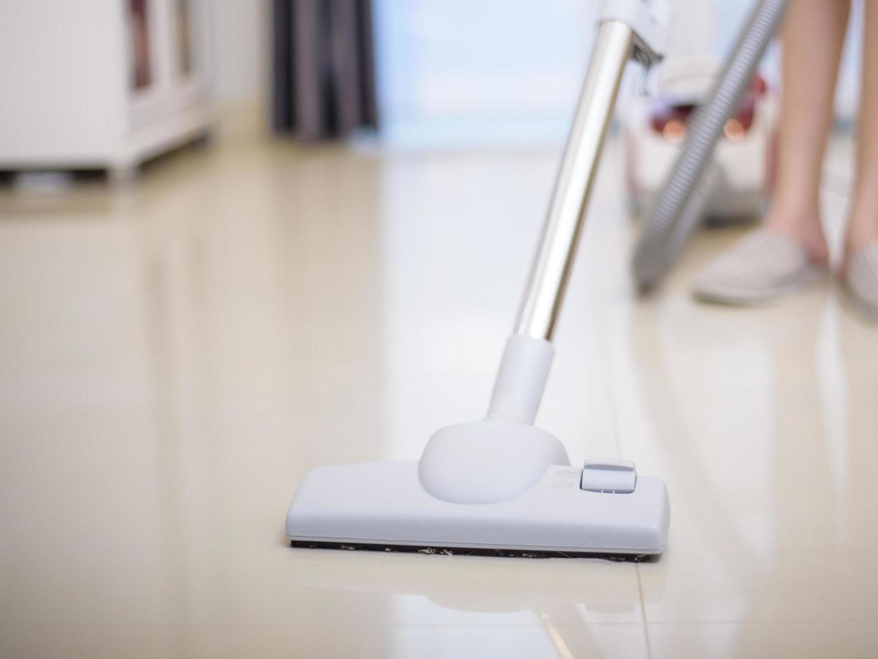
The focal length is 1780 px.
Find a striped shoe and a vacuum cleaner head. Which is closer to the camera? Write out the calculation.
Striped shoe: pixel (758, 270), depth ~ 219.8 cm
Vacuum cleaner head: pixel (481, 525), depth ~ 142.2 cm
Depths: 142.2 < 219.8
Closer: vacuum cleaner head
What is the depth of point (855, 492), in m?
1.57
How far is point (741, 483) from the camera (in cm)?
160.0
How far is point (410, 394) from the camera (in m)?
1.84
